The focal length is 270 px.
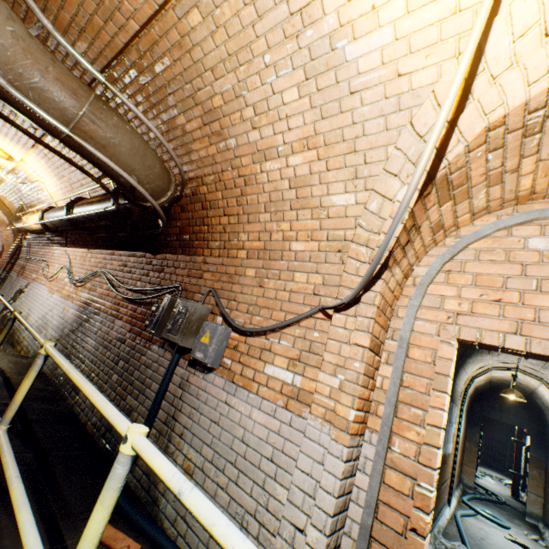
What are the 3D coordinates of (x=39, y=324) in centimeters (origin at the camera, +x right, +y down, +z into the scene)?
(-550, 118, 644)

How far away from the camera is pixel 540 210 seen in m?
1.81

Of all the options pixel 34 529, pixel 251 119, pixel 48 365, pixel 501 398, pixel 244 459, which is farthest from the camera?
pixel 501 398

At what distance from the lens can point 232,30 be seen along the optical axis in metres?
2.08

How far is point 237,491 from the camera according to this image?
2100 millimetres

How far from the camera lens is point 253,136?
2525 millimetres

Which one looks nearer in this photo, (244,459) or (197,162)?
(244,459)

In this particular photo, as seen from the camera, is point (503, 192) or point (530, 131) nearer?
point (530, 131)

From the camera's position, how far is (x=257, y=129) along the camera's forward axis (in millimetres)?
2463

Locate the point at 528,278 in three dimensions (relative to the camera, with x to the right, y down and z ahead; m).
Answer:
(1.61, 0.02, 1.73)

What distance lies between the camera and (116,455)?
10.0 feet

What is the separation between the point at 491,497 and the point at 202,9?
492 inches

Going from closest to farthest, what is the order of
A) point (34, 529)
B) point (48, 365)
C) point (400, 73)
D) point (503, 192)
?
point (34, 529) < point (400, 73) < point (503, 192) < point (48, 365)

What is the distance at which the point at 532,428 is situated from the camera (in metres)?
7.57

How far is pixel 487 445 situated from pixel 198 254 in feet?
73.7

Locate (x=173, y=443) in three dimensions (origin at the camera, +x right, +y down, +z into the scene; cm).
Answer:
(-97, 163, 265)

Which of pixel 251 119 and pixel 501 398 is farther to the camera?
pixel 501 398

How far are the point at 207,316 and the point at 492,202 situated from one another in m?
2.71

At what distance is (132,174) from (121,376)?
267 cm

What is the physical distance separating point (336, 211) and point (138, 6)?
7.26ft

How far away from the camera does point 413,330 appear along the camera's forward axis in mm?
1979

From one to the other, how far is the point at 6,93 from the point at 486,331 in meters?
3.39

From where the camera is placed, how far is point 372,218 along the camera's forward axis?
1.94m
